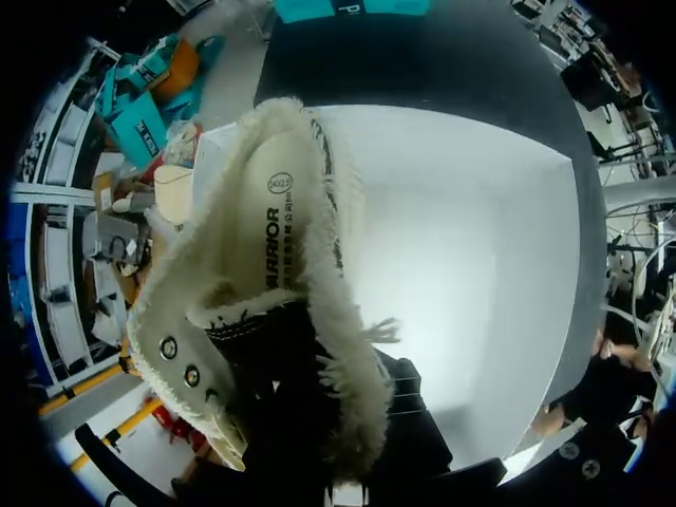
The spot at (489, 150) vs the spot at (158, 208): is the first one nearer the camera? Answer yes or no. yes
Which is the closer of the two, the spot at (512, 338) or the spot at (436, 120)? spot at (436, 120)
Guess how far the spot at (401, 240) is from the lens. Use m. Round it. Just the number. 0.25
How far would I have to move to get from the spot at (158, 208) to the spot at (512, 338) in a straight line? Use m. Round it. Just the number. 1.42
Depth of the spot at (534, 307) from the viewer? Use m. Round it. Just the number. 0.24
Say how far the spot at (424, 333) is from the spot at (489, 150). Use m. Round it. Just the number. 0.22
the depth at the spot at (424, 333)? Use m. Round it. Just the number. 0.25
